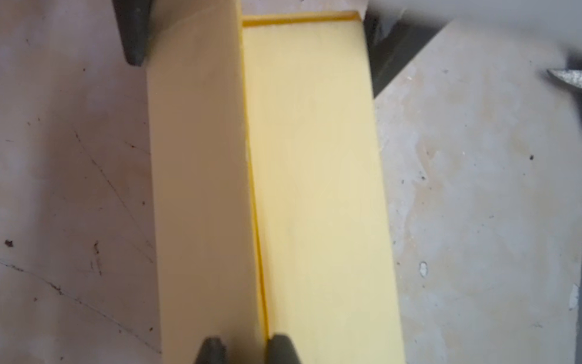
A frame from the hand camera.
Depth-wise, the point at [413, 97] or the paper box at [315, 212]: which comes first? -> Should be the paper box at [315, 212].
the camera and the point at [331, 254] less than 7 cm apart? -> no
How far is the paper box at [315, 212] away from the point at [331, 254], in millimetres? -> Close to 12 mm.
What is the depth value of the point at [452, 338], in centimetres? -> Roughly 25.4 cm.
